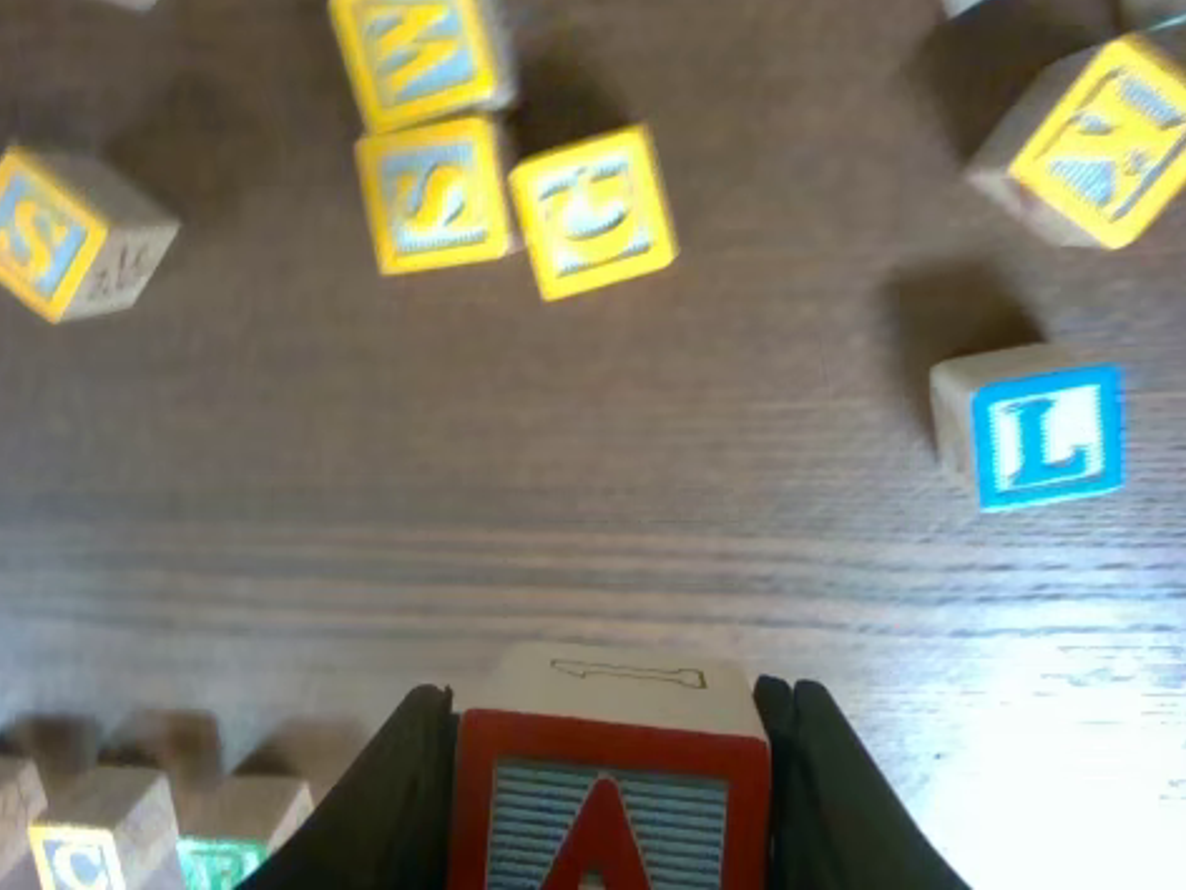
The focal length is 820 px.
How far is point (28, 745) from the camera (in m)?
0.284
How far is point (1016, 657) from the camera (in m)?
0.229
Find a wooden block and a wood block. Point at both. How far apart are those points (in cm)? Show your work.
Wooden block: at (1026, 403), depth ≈ 17.9 cm
Wood block: at (586, 187), depth ≈ 17.8 cm
Gap in the image plane ≈ 10.8 cm
Depth gap = 17.9 − 17.8 = 0.1 cm
Straight-line distance = √(gap in the image plane² + depth gap²) = √(10.8² + 0.1²) = 10.8 cm
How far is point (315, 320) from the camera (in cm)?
22.7
